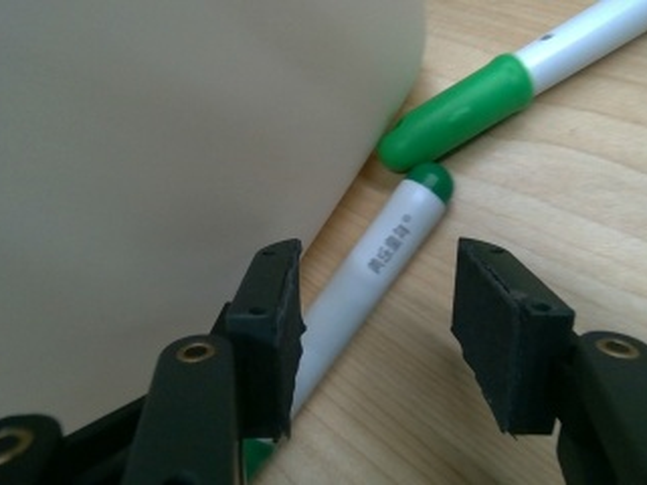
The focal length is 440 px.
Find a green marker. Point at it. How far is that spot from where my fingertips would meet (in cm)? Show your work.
Where the fingertips would meet: at (375, 268), depth ≈ 11.2 cm
Green marker: at (368, 273), depth ≈ 12.2 cm
Ahead = object depth − fingertip depth = 12.2 − 11.2 = 1.0 cm
Right of the fingertips ≈ -0.1 cm
Down from the fingertips ≈ 0.2 cm
Straight-line distance = √(ahead² + right² + down²) = √(1.0² + (-0.1)² + 0.2²) = 1.0 cm
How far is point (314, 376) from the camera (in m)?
0.121
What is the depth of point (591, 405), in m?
0.060
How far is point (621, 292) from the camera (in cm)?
11.4
